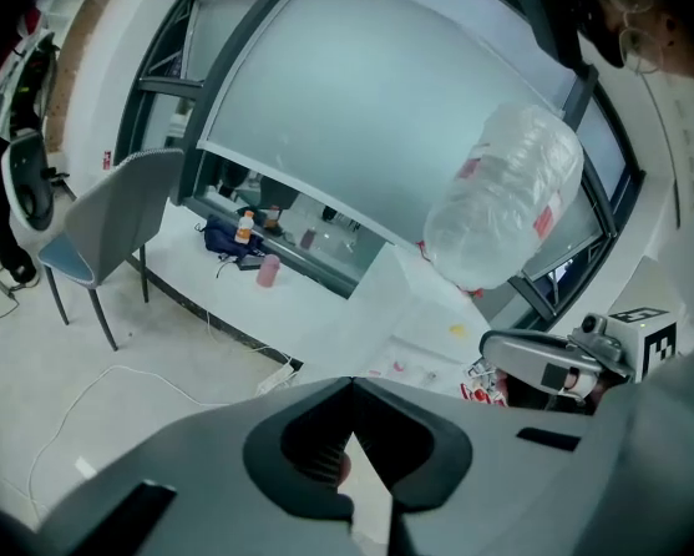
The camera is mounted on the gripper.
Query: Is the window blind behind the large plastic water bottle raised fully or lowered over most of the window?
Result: The blind is lowered over most of the window.
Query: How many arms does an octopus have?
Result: An octopus has eight arms.
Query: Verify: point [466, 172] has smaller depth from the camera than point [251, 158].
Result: yes
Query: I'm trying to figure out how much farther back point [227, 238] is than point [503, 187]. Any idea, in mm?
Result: By about 546 mm.
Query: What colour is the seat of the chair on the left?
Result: The seat of the chair is blue.
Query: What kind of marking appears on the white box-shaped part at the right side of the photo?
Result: A black-and-white square marker pattern
